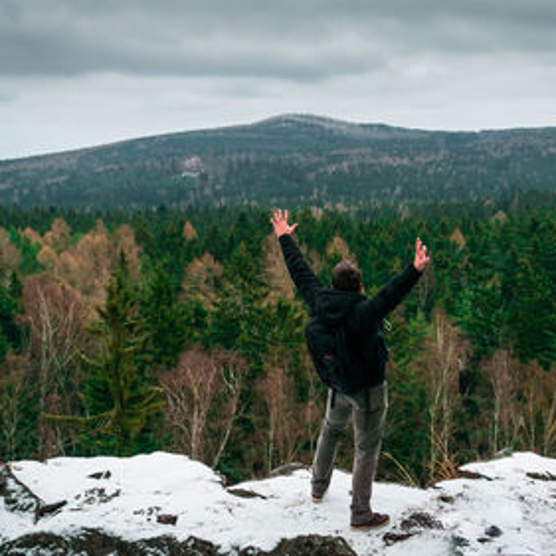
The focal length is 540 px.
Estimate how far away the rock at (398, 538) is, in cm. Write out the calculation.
Edges: (383, 541), (413, 533)
Real size ~ 28.8 cm
Apparent size = sqrt((413 - 383)**2 + (541 - 533)**2) = 31 px
Depth = focal length * real size / apparent size = 540 * 28.8 / 31 = 501.7 cm
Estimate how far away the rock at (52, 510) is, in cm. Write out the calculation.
Edges: (34, 514), (67, 502)
Real size ~ 33.9 cm
Apparent size = sqrt((67 - 34)**2 + (514 - 502)**2) = 35 px
Depth = focal length * real size / apparent size = 540 * 33.9 / 35 = 523.0 cm
